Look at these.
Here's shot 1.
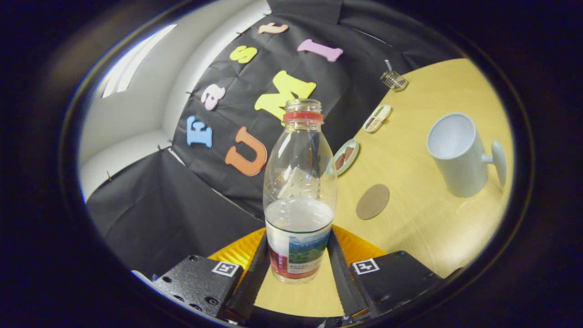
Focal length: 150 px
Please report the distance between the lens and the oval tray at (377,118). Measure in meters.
Approx. 0.537m.
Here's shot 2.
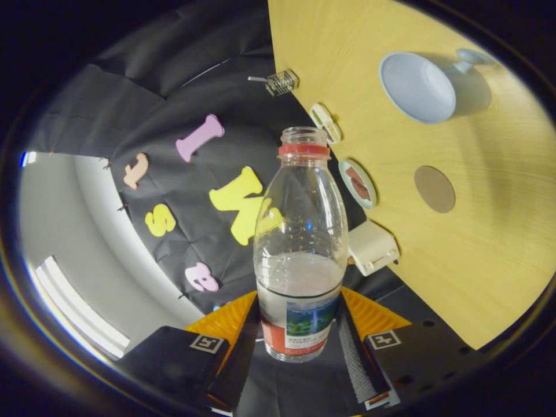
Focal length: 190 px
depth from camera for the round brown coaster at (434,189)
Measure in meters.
Approx. 0.253m.
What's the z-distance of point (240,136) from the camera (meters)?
Approx. 0.849m.
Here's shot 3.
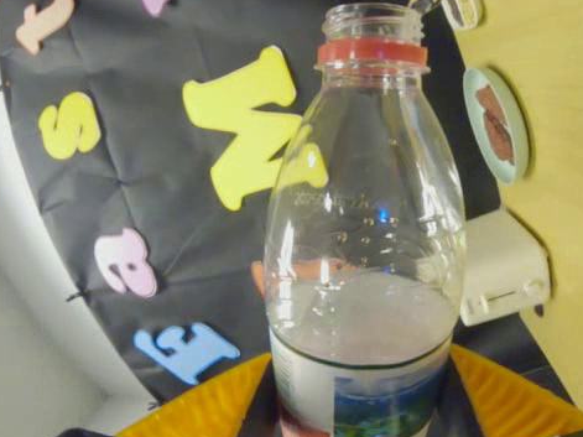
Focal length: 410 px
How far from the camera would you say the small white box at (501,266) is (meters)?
Approx. 0.506m.
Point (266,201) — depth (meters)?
Approx. 0.957m.
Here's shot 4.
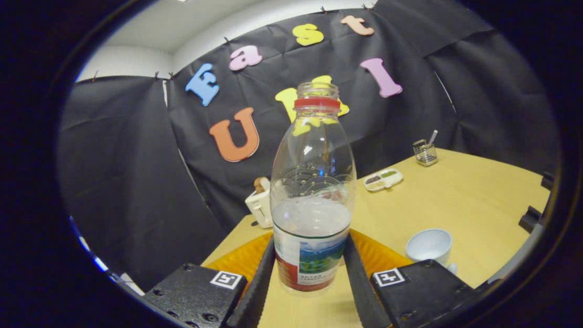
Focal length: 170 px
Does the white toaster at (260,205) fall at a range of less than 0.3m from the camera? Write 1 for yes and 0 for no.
0
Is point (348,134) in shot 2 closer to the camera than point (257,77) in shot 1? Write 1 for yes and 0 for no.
1
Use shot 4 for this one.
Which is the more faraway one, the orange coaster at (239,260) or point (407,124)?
Point (407,124).
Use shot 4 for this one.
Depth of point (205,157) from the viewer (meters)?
Approx. 0.987m.
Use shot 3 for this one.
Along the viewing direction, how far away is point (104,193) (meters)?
Approx. 1.166m.
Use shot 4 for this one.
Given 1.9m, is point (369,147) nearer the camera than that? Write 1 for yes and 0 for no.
1
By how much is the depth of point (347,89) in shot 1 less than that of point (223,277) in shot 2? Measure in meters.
0.358m.
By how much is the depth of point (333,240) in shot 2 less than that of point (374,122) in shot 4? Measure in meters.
0.745m.
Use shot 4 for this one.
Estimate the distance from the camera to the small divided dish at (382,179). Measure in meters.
Approx. 0.635m.
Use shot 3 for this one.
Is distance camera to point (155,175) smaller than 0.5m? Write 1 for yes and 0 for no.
0
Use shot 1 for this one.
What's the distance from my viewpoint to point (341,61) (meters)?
Approx. 0.662m.
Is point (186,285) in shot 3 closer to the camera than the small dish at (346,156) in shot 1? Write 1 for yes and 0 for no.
0
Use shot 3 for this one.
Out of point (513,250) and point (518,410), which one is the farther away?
Point (513,250).
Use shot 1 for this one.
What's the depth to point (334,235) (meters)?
Approx. 0.114m.
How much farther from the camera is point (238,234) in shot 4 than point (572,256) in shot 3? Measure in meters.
0.251m.
